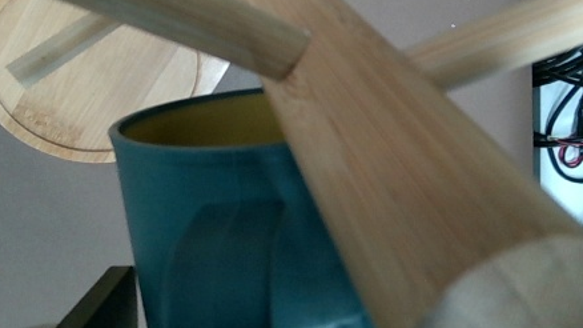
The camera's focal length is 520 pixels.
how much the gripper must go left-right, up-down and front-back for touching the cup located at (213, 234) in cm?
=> Left by 0.8 cm, up by 4.3 cm, back by 6.2 cm.
